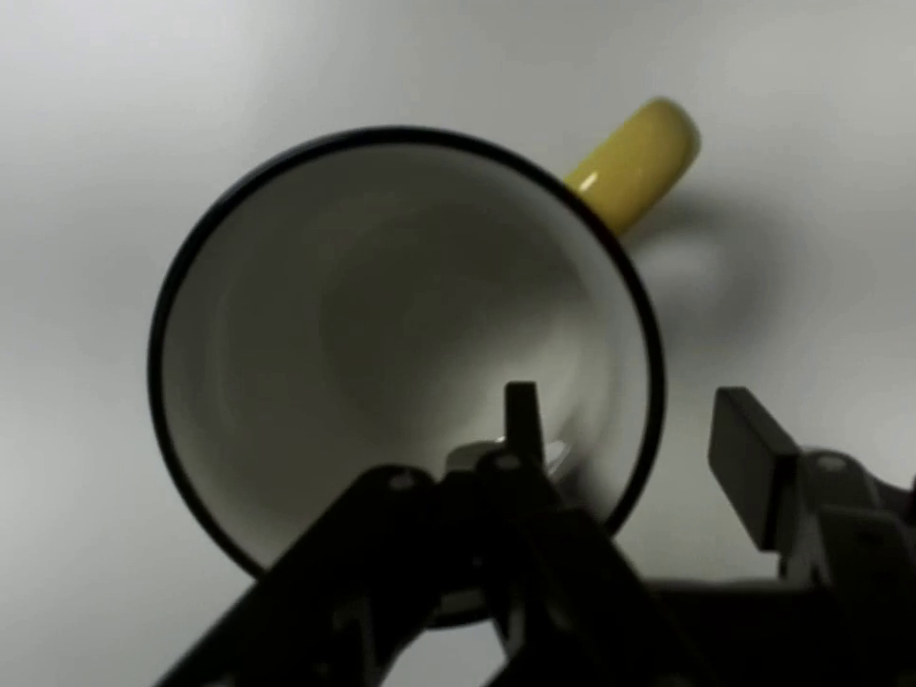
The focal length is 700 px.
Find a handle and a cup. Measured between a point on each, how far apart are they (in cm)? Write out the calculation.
Handle: pixel (643, 156), depth ≈ 16.1 cm
Cup: pixel (402, 275), depth ≈ 20.5 cm
Gap in the image plane ≈ 6.6 cm
Depth gap = 20.5 − 16.1 = 4.4 cm
Total distance = √(gap in the image plane² + depth gap²) = √(6.6² + 4.4²) = 7.9 cm
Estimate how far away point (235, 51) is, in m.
0.215
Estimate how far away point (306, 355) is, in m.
0.193
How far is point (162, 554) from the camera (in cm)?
24.5
